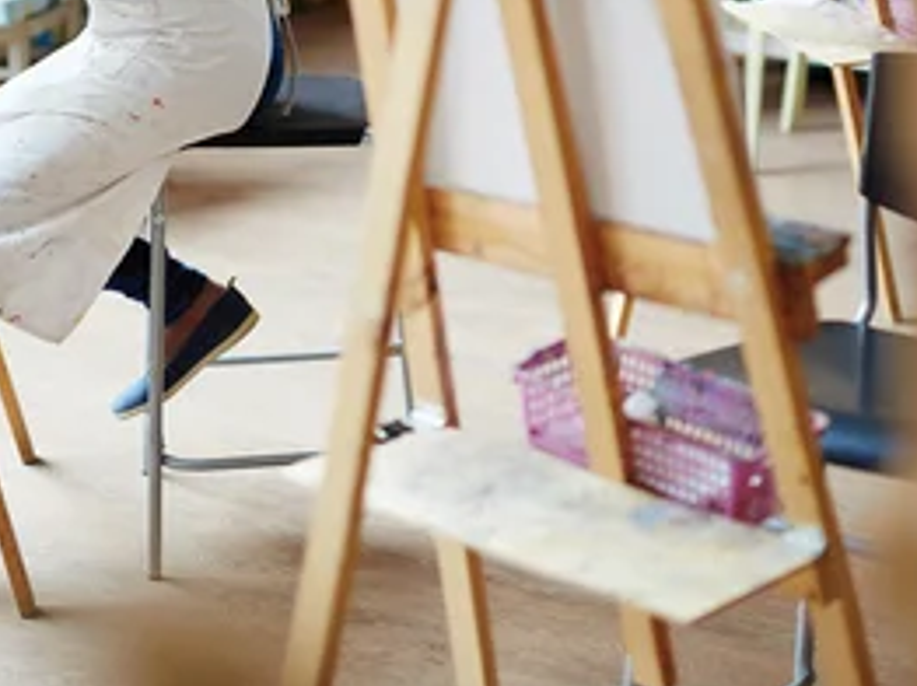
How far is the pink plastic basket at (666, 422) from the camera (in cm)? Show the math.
Endpoints: (514, 377), (768, 463)
Real size ≈ 21.9 cm
Apparent size = sqrt((768 - 514)^2 + (463 - 377)^2) = 268 px
Focal length ≈ 2790 px
Depth = focal length * real size / apparent size = 2790 * 21.9 / 268 = 228.0 cm
